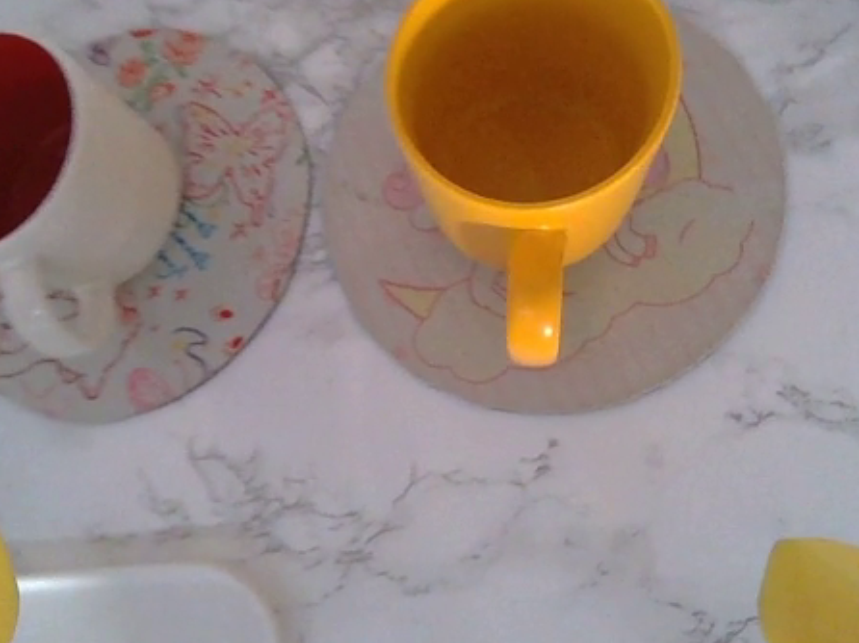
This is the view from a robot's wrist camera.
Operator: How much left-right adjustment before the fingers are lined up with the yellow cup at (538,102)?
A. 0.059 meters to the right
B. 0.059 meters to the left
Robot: A. 0.059 meters to the right
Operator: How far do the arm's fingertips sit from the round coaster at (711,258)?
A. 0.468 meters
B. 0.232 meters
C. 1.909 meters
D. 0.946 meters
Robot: B. 0.232 meters
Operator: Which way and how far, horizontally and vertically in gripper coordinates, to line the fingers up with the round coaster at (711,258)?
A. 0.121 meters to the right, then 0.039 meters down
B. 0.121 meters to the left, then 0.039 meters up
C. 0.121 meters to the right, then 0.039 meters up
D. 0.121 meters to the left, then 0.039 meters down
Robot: A. 0.121 meters to the right, then 0.039 meters down
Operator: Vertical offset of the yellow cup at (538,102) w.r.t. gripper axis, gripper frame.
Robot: 0.011 meters up.
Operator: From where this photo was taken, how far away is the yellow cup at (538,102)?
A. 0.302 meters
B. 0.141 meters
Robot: A. 0.302 meters
